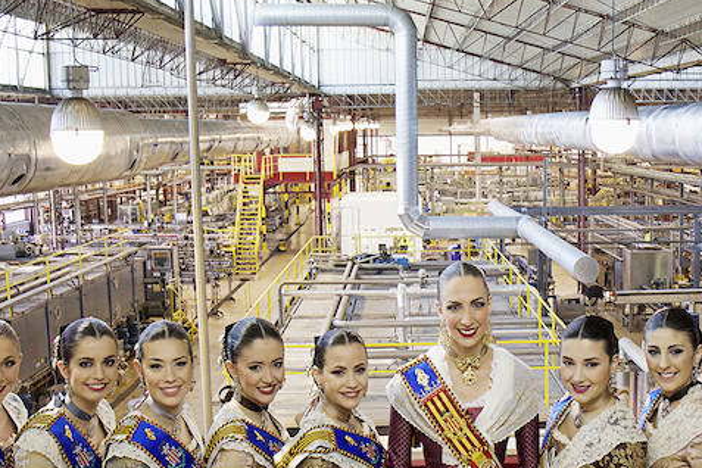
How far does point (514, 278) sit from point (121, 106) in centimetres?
1808

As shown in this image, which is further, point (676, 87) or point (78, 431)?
point (676, 87)

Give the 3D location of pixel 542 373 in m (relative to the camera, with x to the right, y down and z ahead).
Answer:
(1.76, 1.28, 7.13)

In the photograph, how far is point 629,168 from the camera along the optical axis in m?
18.8

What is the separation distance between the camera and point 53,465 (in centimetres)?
240

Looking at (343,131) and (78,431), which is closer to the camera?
(78,431)

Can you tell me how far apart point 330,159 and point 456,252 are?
11730mm

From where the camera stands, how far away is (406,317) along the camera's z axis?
25.3 ft

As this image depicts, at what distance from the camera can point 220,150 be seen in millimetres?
13655

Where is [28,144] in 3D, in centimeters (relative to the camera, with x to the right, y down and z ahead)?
(-214, -60, 567)

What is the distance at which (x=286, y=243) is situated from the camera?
1049 inches

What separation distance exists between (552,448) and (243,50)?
960 cm

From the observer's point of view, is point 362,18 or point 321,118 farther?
point 321,118

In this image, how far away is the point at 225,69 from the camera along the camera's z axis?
1744cm

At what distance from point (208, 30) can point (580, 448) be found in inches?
311

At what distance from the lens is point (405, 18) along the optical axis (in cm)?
785

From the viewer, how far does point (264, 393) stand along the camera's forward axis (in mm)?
2445

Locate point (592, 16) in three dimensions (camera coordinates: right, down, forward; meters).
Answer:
(4.44, -3.99, 14.23)

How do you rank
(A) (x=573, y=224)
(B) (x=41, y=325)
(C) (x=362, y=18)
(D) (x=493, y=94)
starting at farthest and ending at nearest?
(D) (x=493, y=94) > (A) (x=573, y=224) > (B) (x=41, y=325) > (C) (x=362, y=18)

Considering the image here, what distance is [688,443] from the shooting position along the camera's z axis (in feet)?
7.45

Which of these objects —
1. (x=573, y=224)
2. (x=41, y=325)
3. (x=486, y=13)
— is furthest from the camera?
(x=573, y=224)

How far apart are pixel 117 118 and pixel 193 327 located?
9446mm

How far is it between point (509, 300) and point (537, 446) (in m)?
7.12
